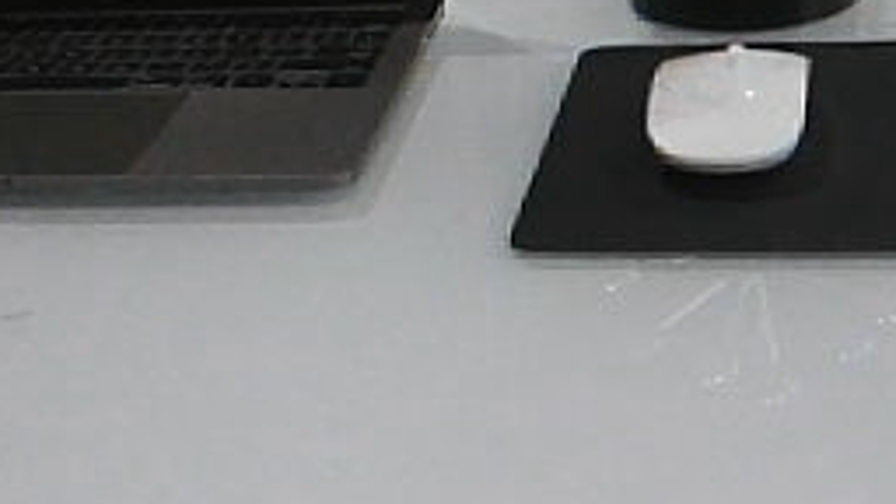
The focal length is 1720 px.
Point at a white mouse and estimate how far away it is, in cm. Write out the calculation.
Pixel: (726, 106)
Edges: (649, 108), (803, 108)
Apparent size = 803 − 649 = 154 px
Actual size ≈ 5.6 cm
Depth = focal length × actual size ÷ apparent size = 1720 × 5.6 ÷ 154 = 62.5 cm
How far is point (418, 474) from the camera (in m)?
0.465
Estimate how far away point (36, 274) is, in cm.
58.7
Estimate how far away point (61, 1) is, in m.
0.814
